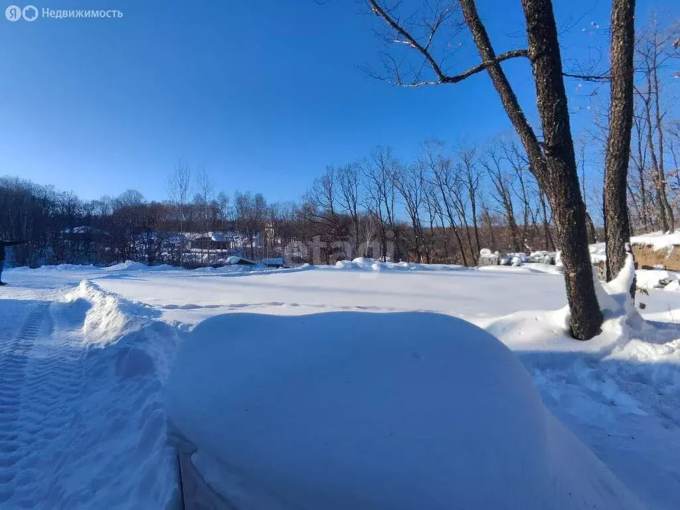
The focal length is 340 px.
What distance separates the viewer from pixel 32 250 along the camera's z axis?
3466 centimetres

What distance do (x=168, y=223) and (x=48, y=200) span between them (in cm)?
3181

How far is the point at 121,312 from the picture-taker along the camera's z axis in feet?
16.9

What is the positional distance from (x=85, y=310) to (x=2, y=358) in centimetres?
312

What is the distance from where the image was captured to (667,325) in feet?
11.9

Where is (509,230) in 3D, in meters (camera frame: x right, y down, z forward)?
(15.34, -2.19, 30.56)

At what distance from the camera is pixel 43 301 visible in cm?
745

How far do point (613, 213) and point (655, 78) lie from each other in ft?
53.4

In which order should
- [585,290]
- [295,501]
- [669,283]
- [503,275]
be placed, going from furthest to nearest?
[503,275], [669,283], [585,290], [295,501]

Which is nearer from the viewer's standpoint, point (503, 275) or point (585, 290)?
point (585, 290)

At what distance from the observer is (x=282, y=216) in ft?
136

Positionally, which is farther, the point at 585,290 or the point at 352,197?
the point at 352,197

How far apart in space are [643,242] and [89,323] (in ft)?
54.9

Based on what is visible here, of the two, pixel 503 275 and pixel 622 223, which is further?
pixel 503 275

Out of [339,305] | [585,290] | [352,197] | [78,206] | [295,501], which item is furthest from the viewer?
[78,206]

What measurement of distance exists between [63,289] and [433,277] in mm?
11273

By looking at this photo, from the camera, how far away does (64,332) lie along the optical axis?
15.9 feet

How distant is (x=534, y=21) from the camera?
3.31 metres

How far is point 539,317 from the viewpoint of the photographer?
13.4 ft

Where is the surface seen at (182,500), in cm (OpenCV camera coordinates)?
(-70, 108, 149)

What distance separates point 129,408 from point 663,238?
52.8 feet

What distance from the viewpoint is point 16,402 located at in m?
2.68

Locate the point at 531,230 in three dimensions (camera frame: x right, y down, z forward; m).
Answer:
(17.52, -2.28, 30.91)
